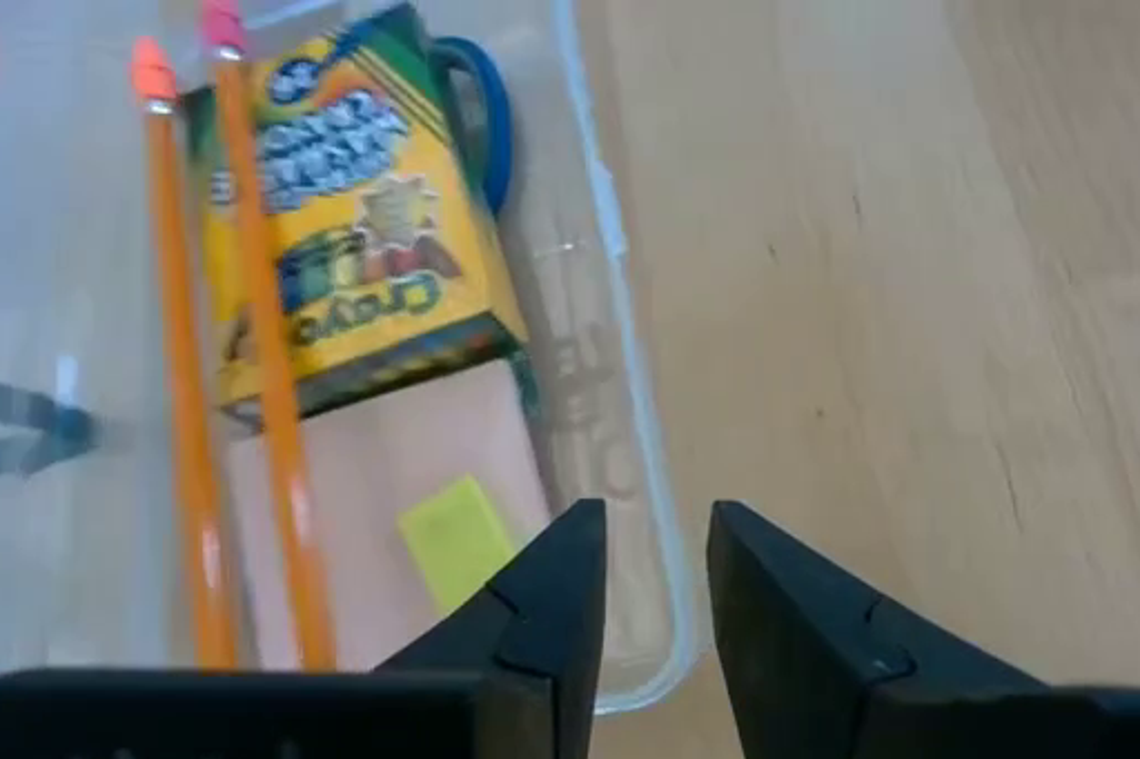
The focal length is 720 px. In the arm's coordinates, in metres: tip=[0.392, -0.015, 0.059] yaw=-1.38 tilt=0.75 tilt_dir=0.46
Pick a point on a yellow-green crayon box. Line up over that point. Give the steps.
Yellow-green crayon box: pixel (355, 212)
Where the gripper would land: (702, 586)
Offset right in the image ~ -0.078 m
Offset up in the image ~ 0.090 m
Image right, in the arm's axes = (cos(yaw), sin(yaw)) = (cos(-1.38), sin(-1.38)) = (0.190, -0.982)
Image up, in the arm's axes = (-sin(yaw), cos(yaw)) = (0.982, 0.190)
Move = offset right * image right + offset up * image up = -0.078 * (0.190, -0.982) + 0.090 * (0.982, 0.190) = (0.074, 0.094) m
Target = tip + move = (0.392, -0.015) + (0.074, 0.094) = (0.466, 0.079) m
Distance to move = sqrt(0.074**2 + 0.094**2) = 0.120 m
Lined up already (within 0.02 m)? 0.120 >= 0.02, so no
